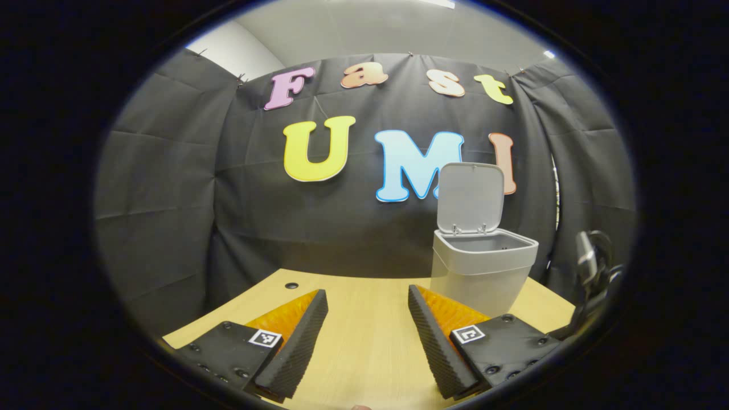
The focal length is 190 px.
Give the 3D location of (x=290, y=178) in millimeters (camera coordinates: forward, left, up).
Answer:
(835, 353, 178)

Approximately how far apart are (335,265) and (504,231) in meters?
0.731

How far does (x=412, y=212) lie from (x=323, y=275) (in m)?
0.548

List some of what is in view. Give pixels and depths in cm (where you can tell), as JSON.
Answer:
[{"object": "desktop", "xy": [365, 353]}, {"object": "bin", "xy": [482, 274], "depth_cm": 28.1}]

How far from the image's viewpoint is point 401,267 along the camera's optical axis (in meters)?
0.791

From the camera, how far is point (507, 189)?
2.313ft

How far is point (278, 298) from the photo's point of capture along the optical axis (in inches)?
23.25

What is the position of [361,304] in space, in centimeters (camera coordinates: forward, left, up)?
(58.9, 0.5, -39.5)

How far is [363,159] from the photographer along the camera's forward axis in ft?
2.587

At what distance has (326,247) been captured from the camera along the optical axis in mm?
830

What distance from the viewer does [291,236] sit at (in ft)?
2.791

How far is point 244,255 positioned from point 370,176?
0.889 metres

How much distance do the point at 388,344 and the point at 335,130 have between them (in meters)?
0.981

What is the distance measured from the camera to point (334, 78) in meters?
0.785

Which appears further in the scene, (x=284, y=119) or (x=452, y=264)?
(x=284, y=119)

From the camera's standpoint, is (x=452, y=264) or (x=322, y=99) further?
(x=322, y=99)

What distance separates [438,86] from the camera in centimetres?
74.8
